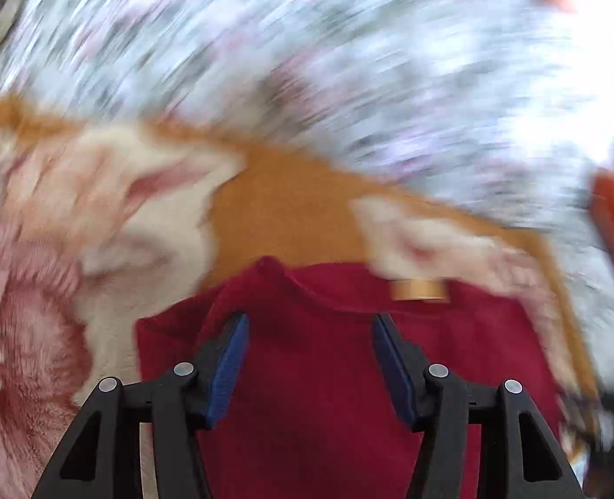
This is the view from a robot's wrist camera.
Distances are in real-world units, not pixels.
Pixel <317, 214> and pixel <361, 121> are 12 centimetres apart.
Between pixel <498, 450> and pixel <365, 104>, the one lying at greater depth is pixel <365, 104>.
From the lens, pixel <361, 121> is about 29 centimetres away.
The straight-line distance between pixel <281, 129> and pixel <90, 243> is 23 centimetres.
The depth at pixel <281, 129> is 28 centimetres.
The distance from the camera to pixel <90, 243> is 16 centimetres.
